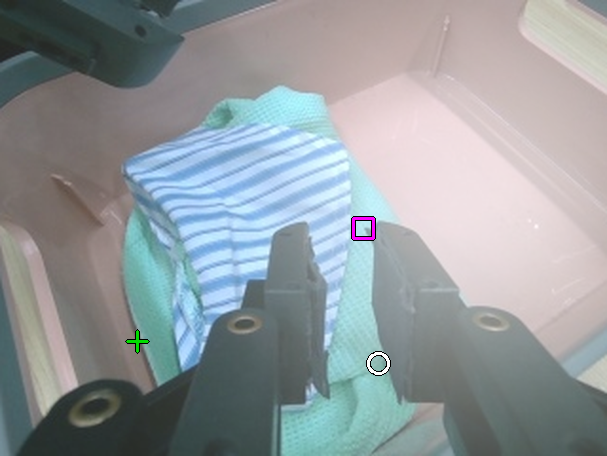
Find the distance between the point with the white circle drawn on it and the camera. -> Approximately 6.3 in
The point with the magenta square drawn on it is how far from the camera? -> Approximately 7.3 in
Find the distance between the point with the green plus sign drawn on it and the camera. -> Approximately 7.4 in
